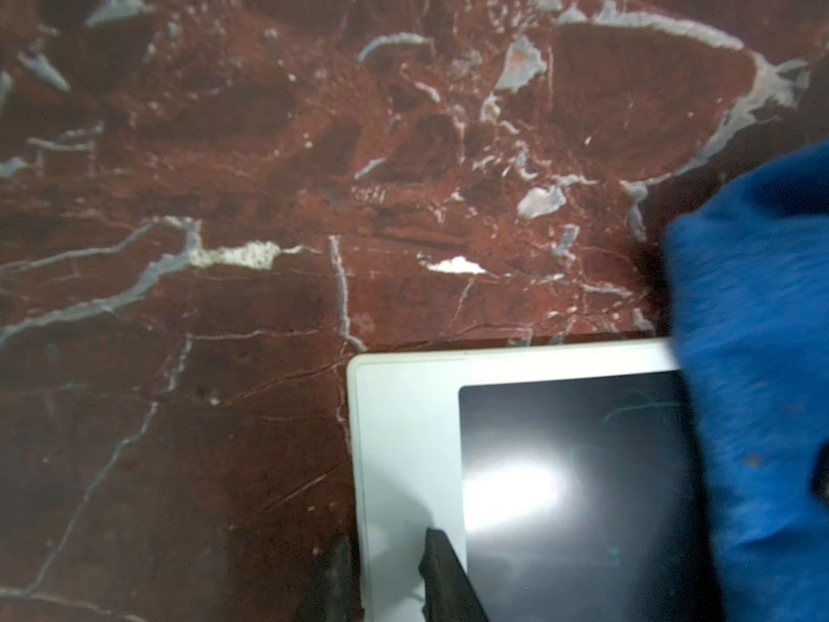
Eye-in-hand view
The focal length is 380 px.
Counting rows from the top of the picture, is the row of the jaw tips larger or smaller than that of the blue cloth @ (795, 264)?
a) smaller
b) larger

b) larger

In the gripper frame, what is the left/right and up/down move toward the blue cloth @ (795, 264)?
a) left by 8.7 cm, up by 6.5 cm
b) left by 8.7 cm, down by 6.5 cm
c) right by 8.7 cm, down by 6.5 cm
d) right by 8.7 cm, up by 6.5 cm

d) right by 8.7 cm, up by 6.5 cm

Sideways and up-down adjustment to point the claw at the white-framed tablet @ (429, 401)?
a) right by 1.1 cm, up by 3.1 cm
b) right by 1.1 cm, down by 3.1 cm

a) right by 1.1 cm, up by 3.1 cm

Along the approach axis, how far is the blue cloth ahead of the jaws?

1.5 cm

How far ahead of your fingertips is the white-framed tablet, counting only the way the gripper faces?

1.5 cm

